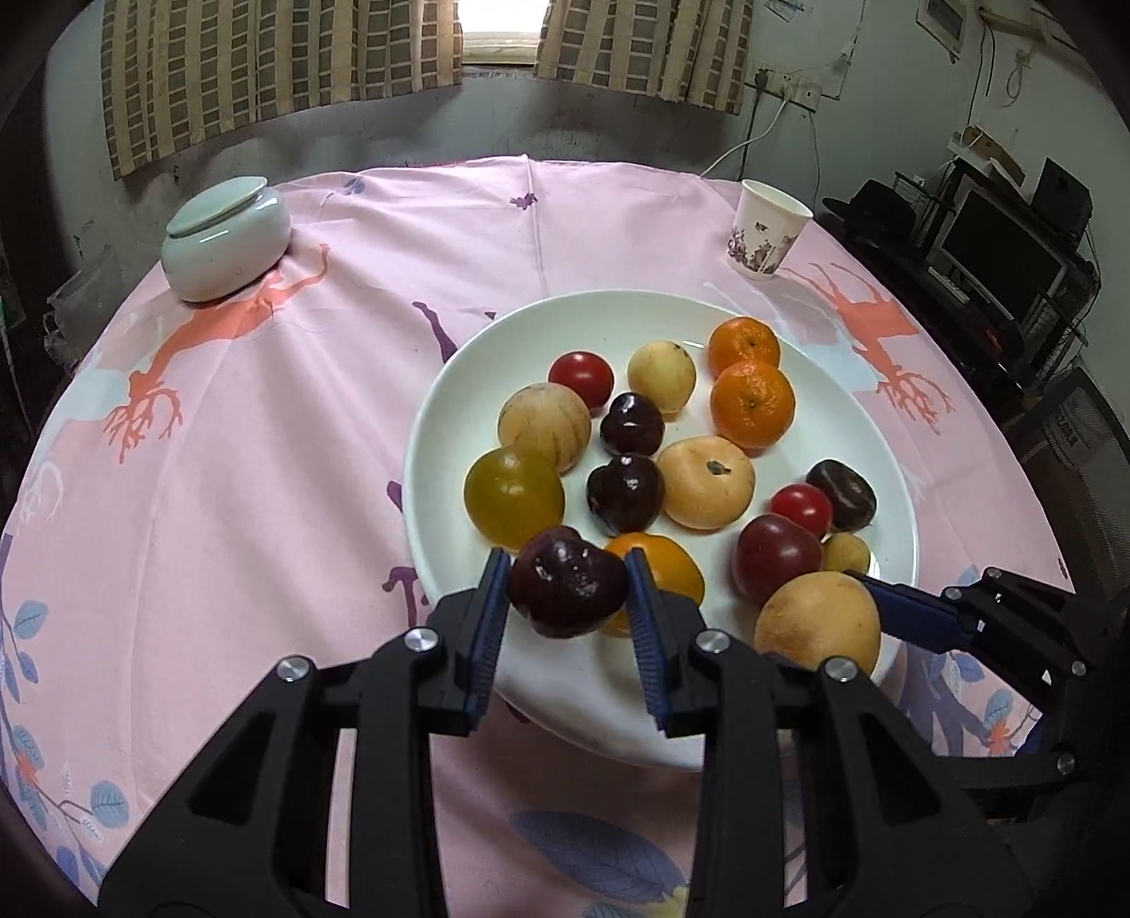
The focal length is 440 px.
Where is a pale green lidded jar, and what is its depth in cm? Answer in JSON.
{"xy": [227, 237], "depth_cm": 24.8}
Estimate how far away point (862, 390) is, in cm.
27.6
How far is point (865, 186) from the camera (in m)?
0.822
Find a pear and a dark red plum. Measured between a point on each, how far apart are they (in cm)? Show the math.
Pear: at (820, 622), depth ≈ 10.3 cm
Dark red plum: at (567, 581), depth ≈ 10.7 cm
Offset in the image plane ≈ 7.6 cm
Depth offset = 10.7 − 10.3 = 0.4 cm
Straight-line distance = √(offset in the image plane² + depth offset²) = √(7.6² + 0.4²) = 7.6 cm
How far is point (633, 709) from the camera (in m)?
0.137
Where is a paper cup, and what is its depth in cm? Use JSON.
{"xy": [767, 228], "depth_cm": 31.9}
